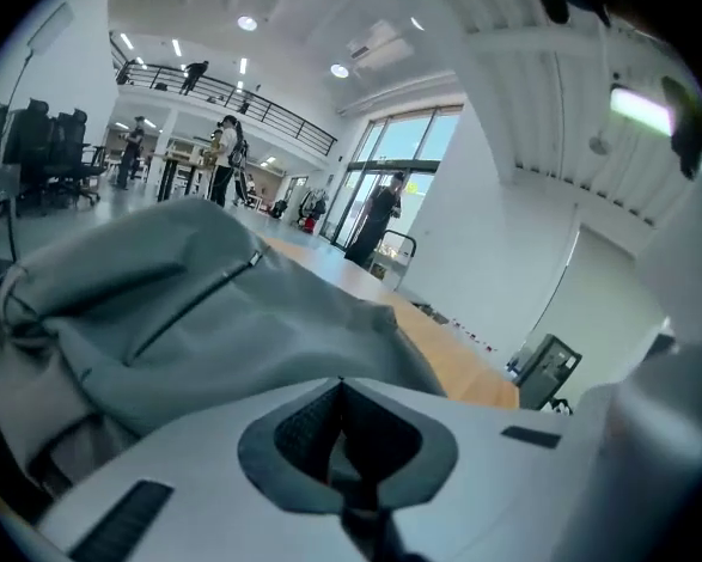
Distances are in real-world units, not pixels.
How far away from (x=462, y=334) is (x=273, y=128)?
22.810 ft

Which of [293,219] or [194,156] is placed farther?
[293,219]

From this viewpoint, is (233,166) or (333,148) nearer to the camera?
(233,166)

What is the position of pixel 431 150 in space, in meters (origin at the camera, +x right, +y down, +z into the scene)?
(1.757, -2.832, 3.287)

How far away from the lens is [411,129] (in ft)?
12.02

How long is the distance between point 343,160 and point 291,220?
2674mm

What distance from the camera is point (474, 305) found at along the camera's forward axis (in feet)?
7.60

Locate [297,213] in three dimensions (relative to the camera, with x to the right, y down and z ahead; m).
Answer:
(-1.871, -2.402, 5.993)

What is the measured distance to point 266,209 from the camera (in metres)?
6.62

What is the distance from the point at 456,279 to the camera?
8.414 ft

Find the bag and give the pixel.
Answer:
(199,304)

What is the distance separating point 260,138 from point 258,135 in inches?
3.30

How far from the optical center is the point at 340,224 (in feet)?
16.68

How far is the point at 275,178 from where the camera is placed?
6.37m

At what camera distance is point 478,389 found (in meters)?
0.35

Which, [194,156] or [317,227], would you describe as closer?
[194,156]

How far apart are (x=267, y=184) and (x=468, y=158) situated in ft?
22.32

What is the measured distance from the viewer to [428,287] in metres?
2.86
